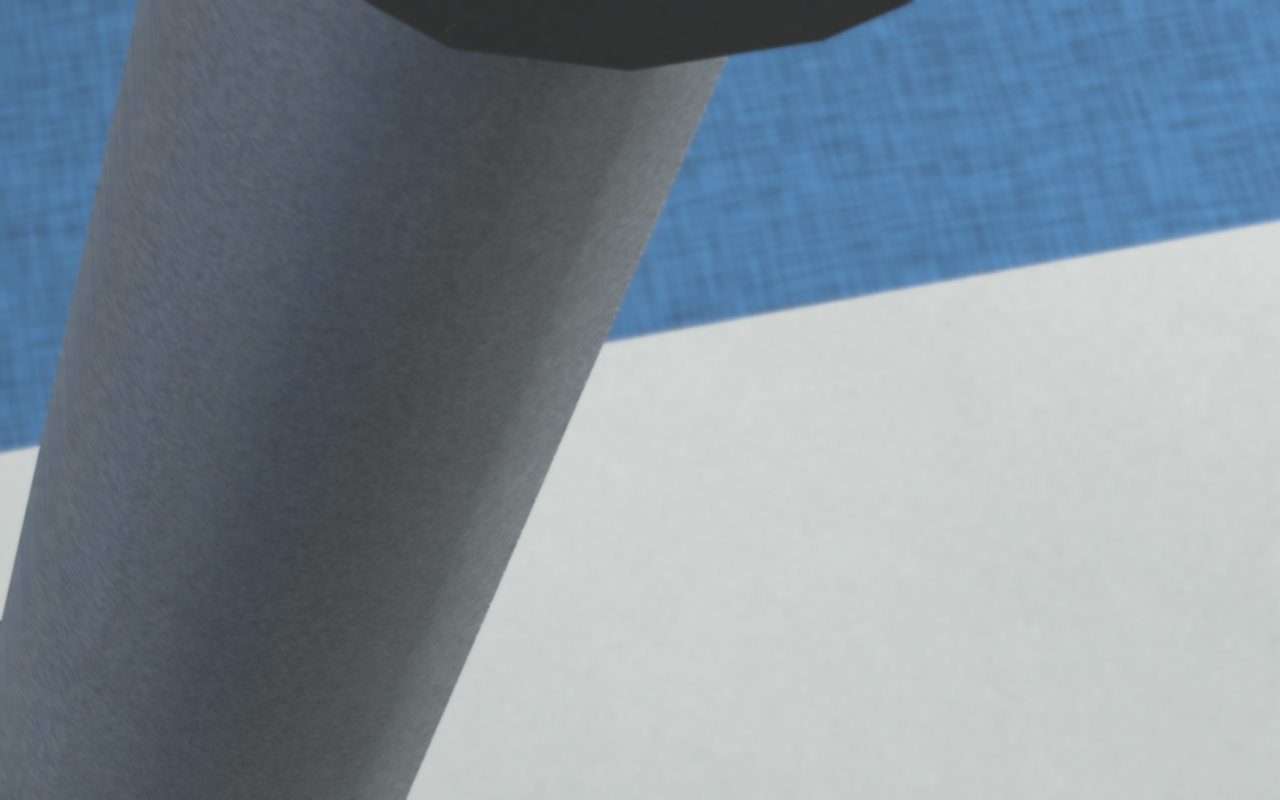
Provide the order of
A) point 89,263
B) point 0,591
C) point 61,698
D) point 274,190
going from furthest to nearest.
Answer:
point 0,591, point 61,698, point 89,263, point 274,190

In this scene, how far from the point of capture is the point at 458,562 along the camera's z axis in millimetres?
519

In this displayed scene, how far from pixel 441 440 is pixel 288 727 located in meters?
0.076

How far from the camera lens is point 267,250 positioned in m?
0.456

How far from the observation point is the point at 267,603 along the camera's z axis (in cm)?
51.8

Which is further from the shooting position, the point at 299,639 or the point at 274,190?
the point at 299,639

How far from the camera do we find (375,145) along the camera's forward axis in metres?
0.433

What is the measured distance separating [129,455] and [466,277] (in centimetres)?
7.4

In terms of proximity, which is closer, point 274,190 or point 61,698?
point 274,190

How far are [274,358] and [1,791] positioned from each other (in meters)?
0.159

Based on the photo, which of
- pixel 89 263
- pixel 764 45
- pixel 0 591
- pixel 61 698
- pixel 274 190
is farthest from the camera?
pixel 0 591

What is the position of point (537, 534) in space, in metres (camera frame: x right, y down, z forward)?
(-0.024, 0.031, 0.896)

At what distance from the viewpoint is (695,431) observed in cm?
91.0

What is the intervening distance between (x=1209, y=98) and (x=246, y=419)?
1649 millimetres

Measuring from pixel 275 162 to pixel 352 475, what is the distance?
0.059 meters

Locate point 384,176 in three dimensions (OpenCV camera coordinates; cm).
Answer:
(-2.9, -2.5, 43.7)

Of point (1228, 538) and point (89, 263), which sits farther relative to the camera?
point (1228, 538)

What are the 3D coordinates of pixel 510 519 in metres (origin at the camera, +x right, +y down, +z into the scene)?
(-0.018, 0.016, 0.523)

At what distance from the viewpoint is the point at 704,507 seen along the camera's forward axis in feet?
2.952

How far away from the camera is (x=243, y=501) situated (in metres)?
0.497

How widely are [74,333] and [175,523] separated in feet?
0.102

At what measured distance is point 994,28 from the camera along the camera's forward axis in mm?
2109

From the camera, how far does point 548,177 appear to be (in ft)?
1.442
